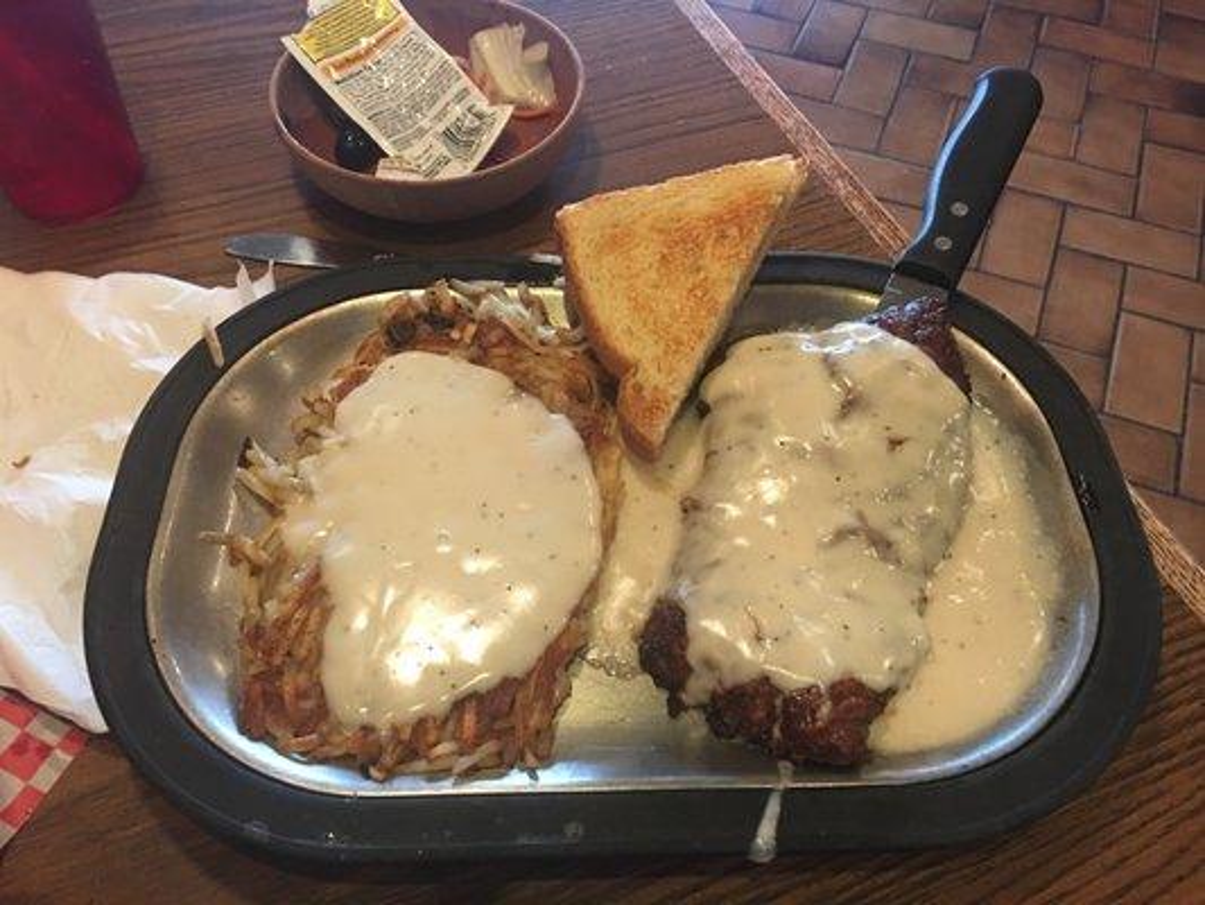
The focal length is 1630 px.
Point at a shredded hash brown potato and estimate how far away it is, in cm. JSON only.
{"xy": [304, 593], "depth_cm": 48.9}
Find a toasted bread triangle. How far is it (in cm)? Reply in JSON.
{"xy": [670, 277], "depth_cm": 54.9}
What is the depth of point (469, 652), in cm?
47.7
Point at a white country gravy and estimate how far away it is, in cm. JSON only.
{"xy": [441, 535], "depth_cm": 49.5}
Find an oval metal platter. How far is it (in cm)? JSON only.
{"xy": [602, 718], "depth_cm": 48.9}
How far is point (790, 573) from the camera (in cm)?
48.2
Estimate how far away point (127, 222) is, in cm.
61.5
